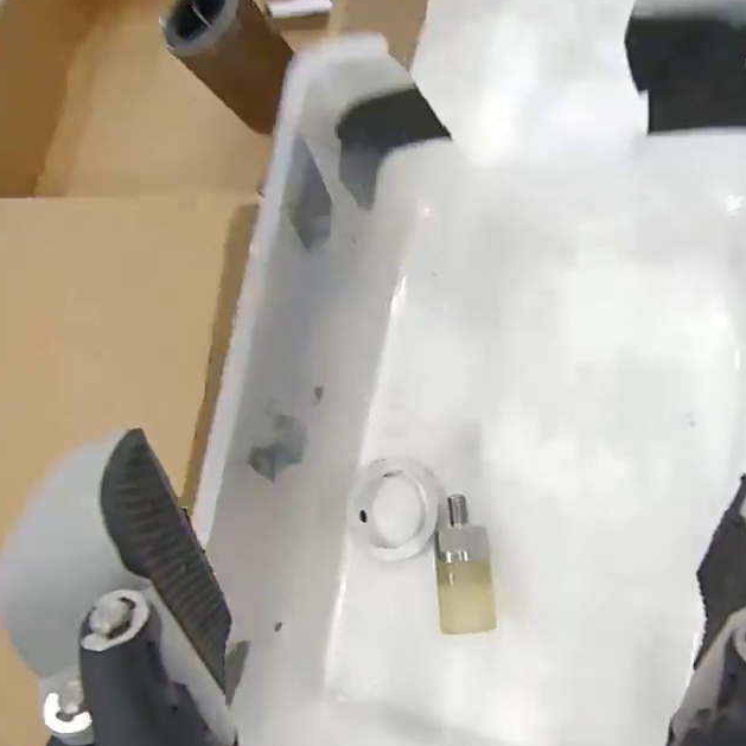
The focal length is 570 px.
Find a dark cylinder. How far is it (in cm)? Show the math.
Position in the image: (217, 29)
Endpoints: (205, 84), (269, 20)
Apparent size = √((269 − 205)² + (84 − 20)²) = 91 px
Actual size ≈ 4.9 cm
Depth = focal length × actual size / apparent size = 570 × 4.9 / 91 = 30.7 cm
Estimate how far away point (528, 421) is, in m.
0.265
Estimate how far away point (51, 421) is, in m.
0.310
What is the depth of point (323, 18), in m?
0.349
